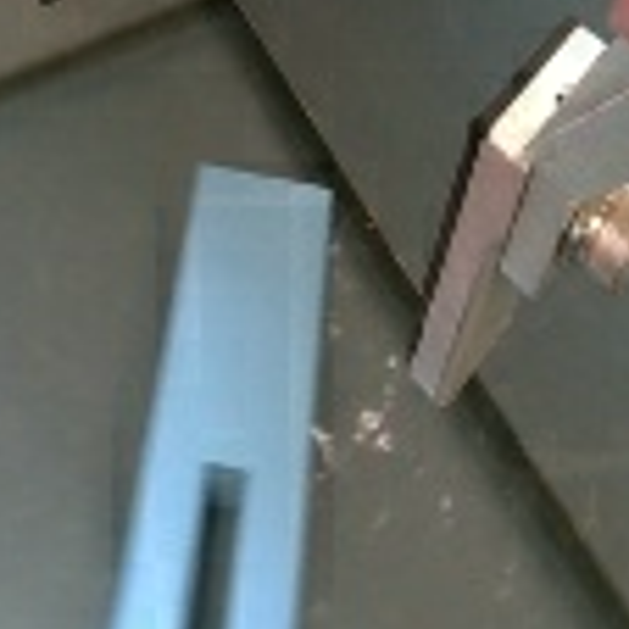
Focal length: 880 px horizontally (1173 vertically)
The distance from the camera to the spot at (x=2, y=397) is 22.9 centimetres.
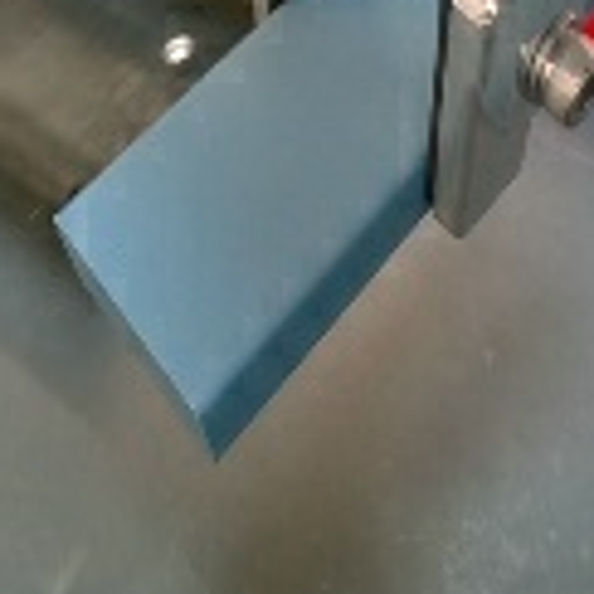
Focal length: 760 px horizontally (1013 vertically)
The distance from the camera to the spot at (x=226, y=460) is 22.9 centimetres.
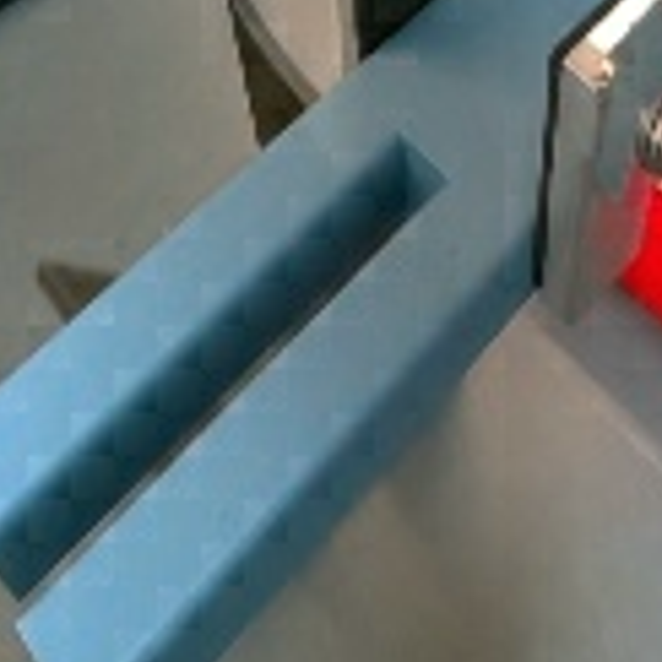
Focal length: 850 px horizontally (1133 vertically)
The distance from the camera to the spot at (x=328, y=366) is 12.8 centimetres.
